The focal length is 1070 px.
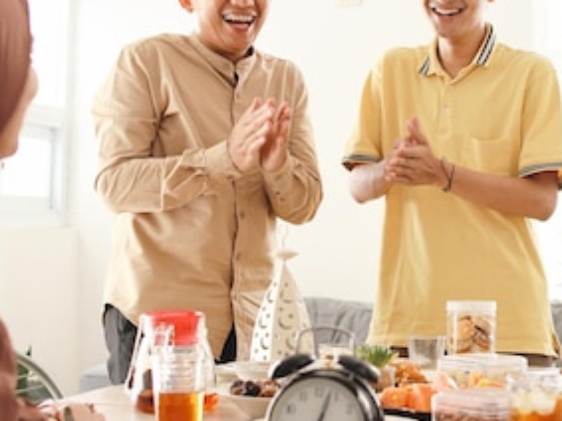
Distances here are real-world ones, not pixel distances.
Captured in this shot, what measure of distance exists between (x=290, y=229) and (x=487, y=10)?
124 centimetres

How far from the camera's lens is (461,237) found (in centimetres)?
252

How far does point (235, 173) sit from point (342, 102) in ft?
7.54

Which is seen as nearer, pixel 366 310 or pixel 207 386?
pixel 207 386

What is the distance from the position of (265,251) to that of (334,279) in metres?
2.08

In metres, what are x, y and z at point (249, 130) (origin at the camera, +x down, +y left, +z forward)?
(-0.17, 0.07, 2.30)

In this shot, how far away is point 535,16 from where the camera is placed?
174 inches

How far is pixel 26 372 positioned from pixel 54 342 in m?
2.22

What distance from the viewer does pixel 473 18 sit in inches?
104

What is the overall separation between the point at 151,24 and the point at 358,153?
93.8 inches

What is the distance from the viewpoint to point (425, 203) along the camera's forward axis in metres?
2.56

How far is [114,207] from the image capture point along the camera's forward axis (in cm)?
248

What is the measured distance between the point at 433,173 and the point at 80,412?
1.10 m

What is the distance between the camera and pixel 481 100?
2.63 meters

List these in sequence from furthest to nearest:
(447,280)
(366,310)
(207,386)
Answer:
(366,310) → (447,280) → (207,386)

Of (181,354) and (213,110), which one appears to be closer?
(181,354)

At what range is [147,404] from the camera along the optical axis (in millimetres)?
1829

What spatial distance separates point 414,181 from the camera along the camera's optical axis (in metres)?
2.44

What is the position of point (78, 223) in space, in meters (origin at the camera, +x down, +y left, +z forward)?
(0.05, 0.90, 4.87)

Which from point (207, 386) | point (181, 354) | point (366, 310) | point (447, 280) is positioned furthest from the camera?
point (366, 310)

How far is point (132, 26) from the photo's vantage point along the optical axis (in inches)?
190

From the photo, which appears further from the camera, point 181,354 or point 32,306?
point 32,306

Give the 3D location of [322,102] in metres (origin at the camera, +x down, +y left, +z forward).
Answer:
(-0.47, -0.18, 4.62)
